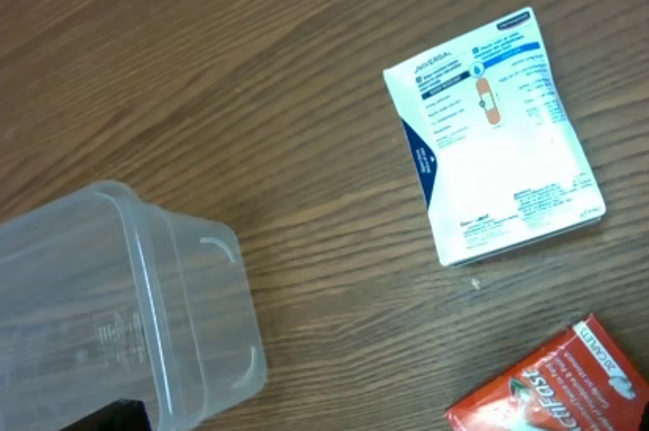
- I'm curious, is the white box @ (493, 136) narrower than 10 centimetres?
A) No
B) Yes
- B
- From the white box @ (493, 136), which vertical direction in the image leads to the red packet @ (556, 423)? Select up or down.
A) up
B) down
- B
